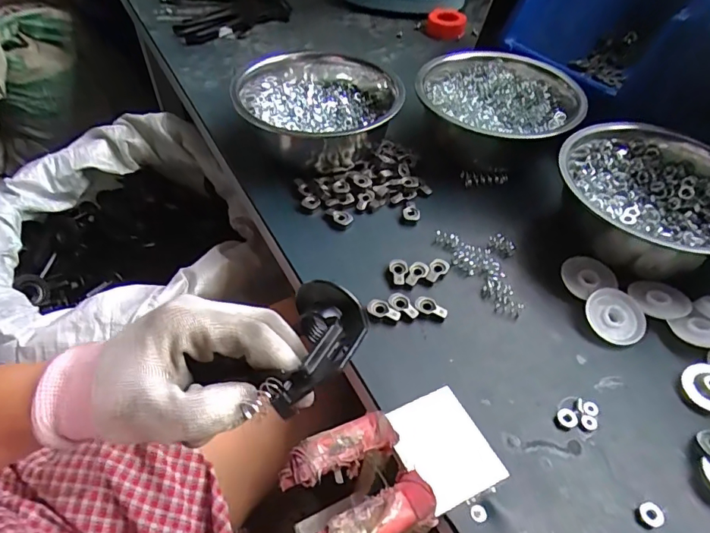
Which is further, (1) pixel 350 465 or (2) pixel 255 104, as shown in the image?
(2) pixel 255 104

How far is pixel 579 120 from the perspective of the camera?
501mm

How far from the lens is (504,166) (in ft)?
1.71

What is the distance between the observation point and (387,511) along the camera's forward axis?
11.30 inches

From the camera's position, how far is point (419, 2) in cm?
73.3

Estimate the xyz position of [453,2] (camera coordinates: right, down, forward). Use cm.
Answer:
(15.2, -40.9, 75.4)

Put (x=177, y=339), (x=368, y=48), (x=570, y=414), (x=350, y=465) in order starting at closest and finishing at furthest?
(x=177, y=339), (x=350, y=465), (x=570, y=414), (x=368, y=48)

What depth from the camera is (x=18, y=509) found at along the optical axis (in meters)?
0.39

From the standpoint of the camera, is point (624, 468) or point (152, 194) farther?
point (152, 194)

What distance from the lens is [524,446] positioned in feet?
1.14

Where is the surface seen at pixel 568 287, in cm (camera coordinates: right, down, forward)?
(19.3, 1.9, 44.0)

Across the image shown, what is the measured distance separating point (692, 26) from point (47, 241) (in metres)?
0.85

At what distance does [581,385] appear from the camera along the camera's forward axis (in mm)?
380

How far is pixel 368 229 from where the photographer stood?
1.620 feet

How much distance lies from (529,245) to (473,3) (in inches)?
19.42

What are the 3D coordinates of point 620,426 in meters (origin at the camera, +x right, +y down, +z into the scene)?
(0.197, 0.118, 0.360)

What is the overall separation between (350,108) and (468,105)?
0.447 feet

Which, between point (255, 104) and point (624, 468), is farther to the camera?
point (255, 104)

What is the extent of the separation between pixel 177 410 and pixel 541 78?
529 millimetres

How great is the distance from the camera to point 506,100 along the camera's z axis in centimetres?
56.7

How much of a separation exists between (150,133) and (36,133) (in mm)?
822

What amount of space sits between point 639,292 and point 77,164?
740mm

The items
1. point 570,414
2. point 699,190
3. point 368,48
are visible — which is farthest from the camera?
point 368,48
